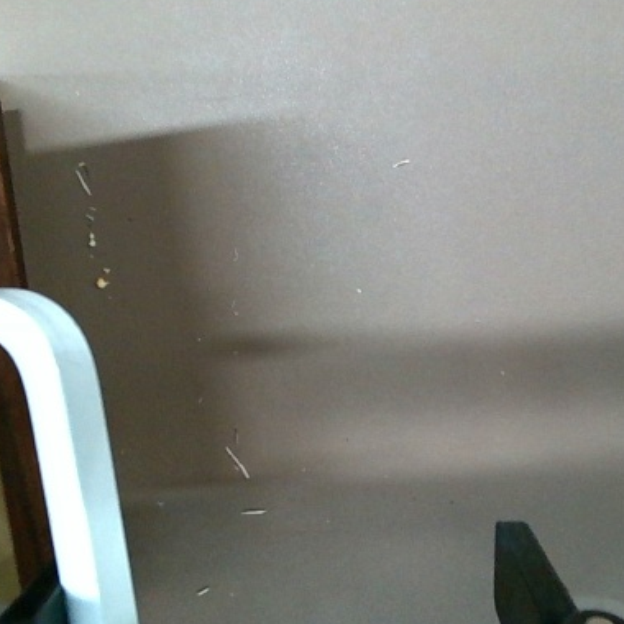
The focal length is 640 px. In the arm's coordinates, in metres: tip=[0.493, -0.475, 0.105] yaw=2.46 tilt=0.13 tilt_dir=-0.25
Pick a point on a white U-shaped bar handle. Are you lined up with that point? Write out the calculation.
White U-shaped bar handle: pixel (45, 344)
Spot straight below the gripper: (355, 401)
Gap right in the image ≈ -0.035 m
Gap up in the image ≈ 0.063 m
Image right, in the arm's axes = (cos(yaw), sin(yaw)) = (cos(2.46), sin(2.46)) = (-0.777, 0.630)
Image up, in the arm's axes = (-sin(yaw), cos(yaw)) = (-0.630, -0.777)
Move = gap right · image right + gap up · image up = -0.035 · (-0.777, 0.630) + 0.063 · (-0.630, -0.777) = (-0.012, -0.071) m
New position = tip + move = (0.493, -0.475) + (-0.012, -0.071) = (0.481, -0.546) m
Distance to move = √((-0.012)² + (-0.071)²) = 0.072 m
Lined up (within 0.02 m)? 0.072 ≥ 0.02, so no
